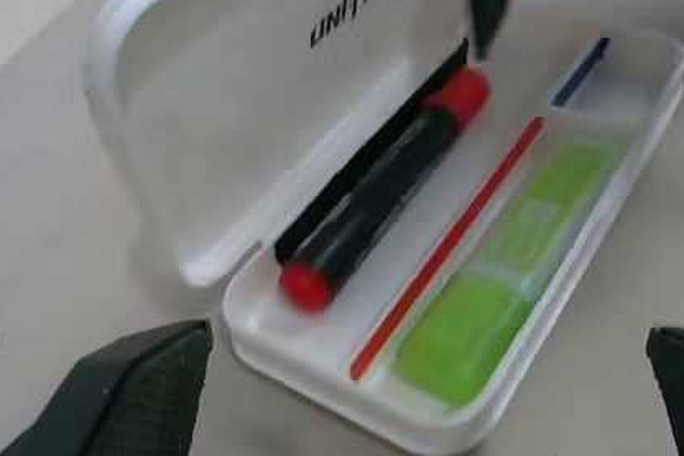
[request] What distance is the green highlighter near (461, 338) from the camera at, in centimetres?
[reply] That's 18 cm.
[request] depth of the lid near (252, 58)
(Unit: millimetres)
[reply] The depth is 163 mm.
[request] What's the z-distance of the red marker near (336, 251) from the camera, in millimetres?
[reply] The red marker near (336, 251) sits about 200 mm away.
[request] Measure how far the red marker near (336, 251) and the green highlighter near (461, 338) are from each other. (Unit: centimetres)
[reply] roughly 5 cm
